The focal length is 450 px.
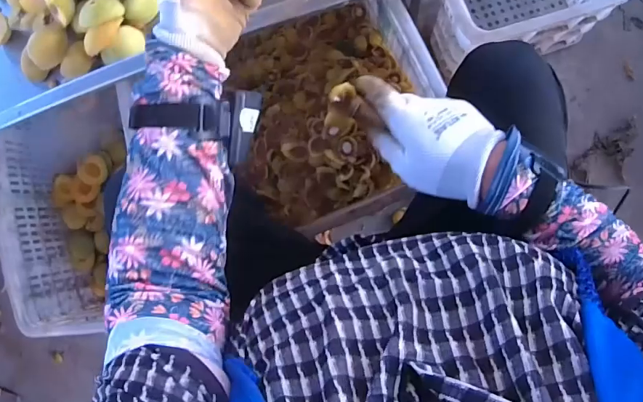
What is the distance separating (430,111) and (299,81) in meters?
0.38

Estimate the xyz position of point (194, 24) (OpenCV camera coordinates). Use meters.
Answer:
(-0.103, -0.140, 0.329)

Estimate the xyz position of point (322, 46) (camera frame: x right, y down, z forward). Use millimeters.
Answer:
(3, -268, 746)

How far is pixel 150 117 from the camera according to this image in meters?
0.34

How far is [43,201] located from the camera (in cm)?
79.7

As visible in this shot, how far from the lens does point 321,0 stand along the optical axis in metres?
0.42

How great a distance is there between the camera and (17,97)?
520 mm

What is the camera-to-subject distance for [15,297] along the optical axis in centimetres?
66.6

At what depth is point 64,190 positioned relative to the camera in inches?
31.34

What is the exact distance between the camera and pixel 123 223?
335 millimetres

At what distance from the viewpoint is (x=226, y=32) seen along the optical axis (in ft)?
1.18

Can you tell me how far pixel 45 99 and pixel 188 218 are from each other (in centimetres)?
30.0

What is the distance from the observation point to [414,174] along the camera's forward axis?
37.7cm

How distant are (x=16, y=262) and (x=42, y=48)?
0.43m

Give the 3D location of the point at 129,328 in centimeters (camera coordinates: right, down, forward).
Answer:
(-13.4, 9.7, 29.3)
